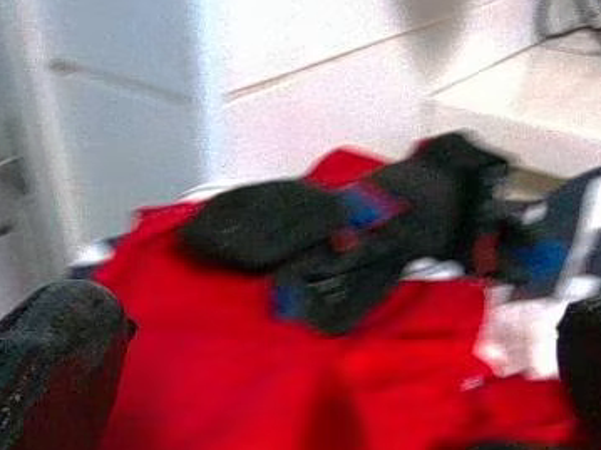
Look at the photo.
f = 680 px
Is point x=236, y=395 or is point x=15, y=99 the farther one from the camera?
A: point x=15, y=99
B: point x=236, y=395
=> A
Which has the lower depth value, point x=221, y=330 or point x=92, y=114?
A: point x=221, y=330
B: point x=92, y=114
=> A
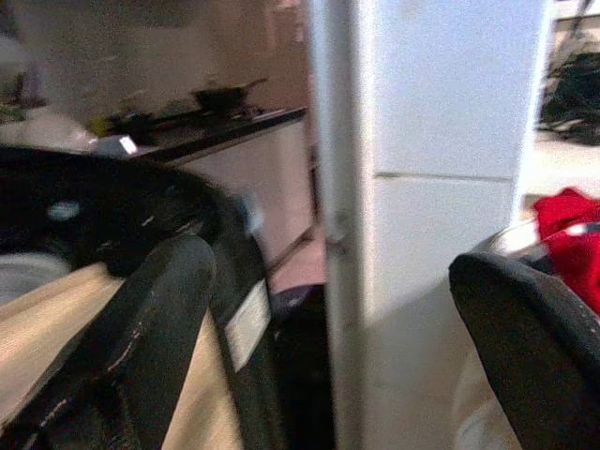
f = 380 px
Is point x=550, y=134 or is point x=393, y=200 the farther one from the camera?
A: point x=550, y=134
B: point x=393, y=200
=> A
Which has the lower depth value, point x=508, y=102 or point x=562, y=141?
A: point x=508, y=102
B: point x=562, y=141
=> A
